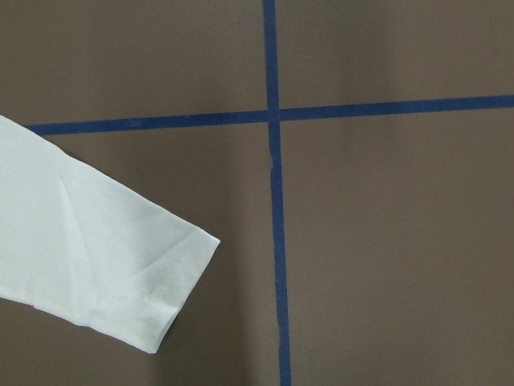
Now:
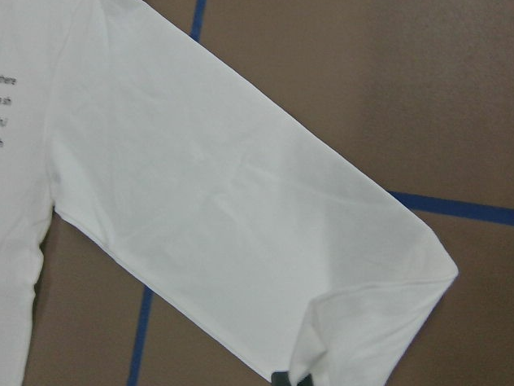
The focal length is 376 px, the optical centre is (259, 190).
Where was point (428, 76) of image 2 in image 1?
[30, 31]
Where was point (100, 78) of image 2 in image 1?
out of view
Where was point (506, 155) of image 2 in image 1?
[92, 83]
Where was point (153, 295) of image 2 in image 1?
out of view
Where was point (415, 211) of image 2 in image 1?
[46, 136]
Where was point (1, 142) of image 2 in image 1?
out of view
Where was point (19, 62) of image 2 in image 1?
out of view
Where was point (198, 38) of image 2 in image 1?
out of view
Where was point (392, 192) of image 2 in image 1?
[28, 126]
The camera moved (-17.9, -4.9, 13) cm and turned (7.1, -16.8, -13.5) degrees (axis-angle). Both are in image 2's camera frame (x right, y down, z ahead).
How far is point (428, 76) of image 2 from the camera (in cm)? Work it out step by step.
Same point in image 1: (30, 31)
Lens distortion: small
Without the rotation = (30, 31) rotated by (-7.1, 16.8, 13.5) degrees = (198, 67)
Parallax in x = 198 - 428 = -230 px
Pixels from centre = 198 - 259 = -61 px
Depth = (focal length · move right - pixels from centre · move ahead) / parallax = (376 · (-17.9) - (-61) · 13) / (-230) = (-6730.4 - (-793)) / (-230) = -5937.4 / (-230) = 25.8 cm
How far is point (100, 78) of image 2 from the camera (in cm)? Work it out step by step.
Same point in image 1: out of view, so can't triangulate
Depth ≈ 36.1 cm
